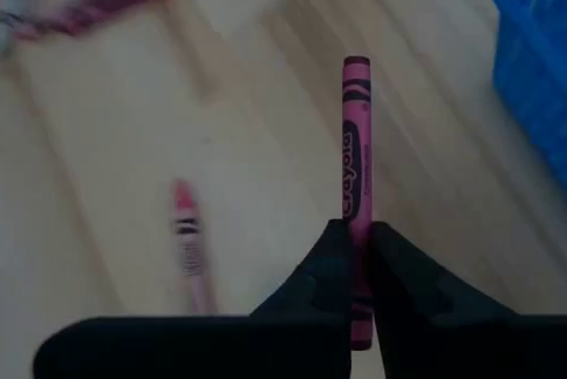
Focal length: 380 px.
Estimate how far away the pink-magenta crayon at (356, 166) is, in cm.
10.3
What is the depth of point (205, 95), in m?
0.18
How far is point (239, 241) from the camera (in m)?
0.16
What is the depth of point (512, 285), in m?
0.14
